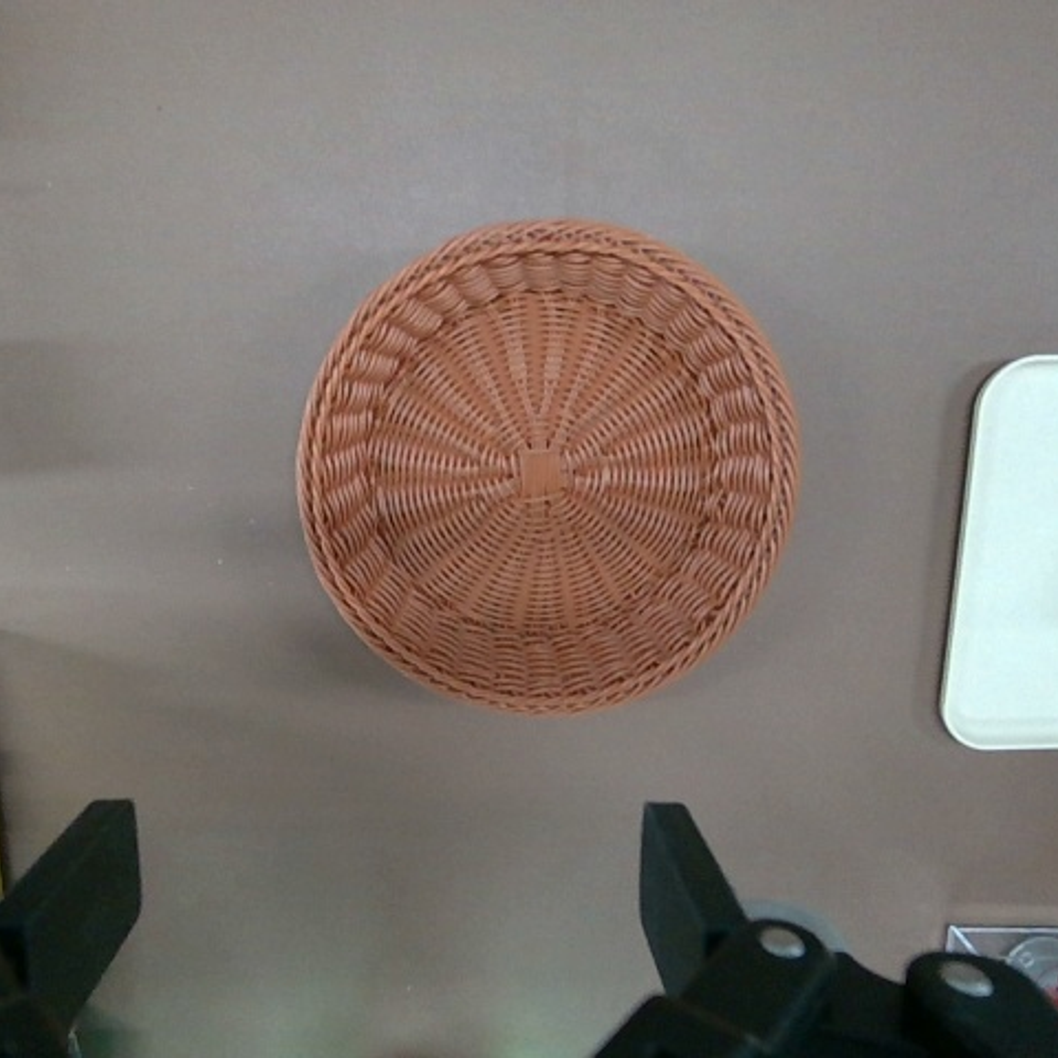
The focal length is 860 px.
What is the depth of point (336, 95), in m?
0.51
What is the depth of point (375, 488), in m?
0.54
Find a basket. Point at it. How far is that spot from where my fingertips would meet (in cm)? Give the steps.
Where the fingertips would meet: at (396, 814), depth ≈ 16.3 cm
Basket: at (549, 446), depth ≈ 53.6 cm
Forward = object depth - fingertip depth = 53.6 - 16.3 = 37.3 cm
Right of the fingertips ≈ 6.8 cm
Down from the fingertips ≈ -11.1 cm
Straight-line distance = √(forward² + right² + down²) = √(37.3² + 6.8² + (-11.1)²) = 39.5 cm
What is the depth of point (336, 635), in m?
0.58
